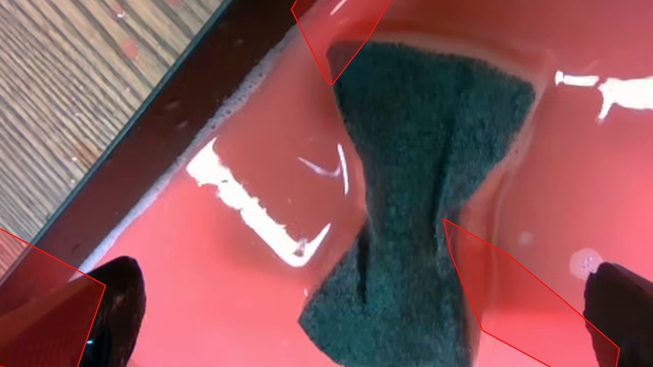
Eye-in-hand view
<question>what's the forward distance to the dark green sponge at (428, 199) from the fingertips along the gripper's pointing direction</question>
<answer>About 0.7 inches along the axis.</answer>
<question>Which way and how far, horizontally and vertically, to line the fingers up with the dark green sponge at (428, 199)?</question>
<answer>0.6 inches right and 0.4 inches up to line up with the dark green sponge at (428, 199).</answer>
